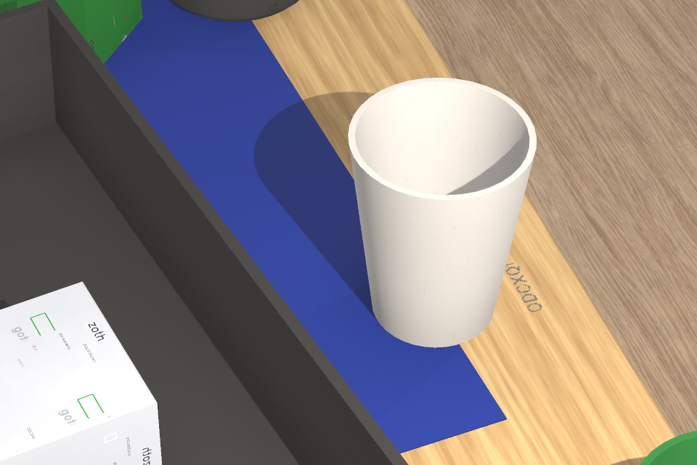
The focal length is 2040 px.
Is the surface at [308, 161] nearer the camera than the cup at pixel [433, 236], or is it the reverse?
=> cup at pixel [433, 236]
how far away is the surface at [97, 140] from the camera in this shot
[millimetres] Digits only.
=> 983
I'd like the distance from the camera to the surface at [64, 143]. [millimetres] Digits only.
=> 1019
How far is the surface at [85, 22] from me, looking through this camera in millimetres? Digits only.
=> 1036
